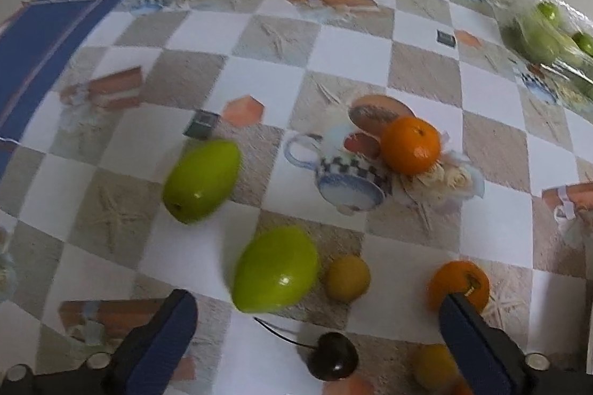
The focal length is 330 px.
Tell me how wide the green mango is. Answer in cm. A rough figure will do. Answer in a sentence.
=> The physical width of the green mango comes out to 5 centimetres.
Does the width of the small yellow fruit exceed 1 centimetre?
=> Yes.
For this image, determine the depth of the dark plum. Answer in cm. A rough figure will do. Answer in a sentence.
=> The camera is separated from the dark plum by 15 centimetres.
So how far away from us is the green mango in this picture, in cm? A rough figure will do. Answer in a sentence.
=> The distance between the camera and the green mango comes out to 16 centimetres.
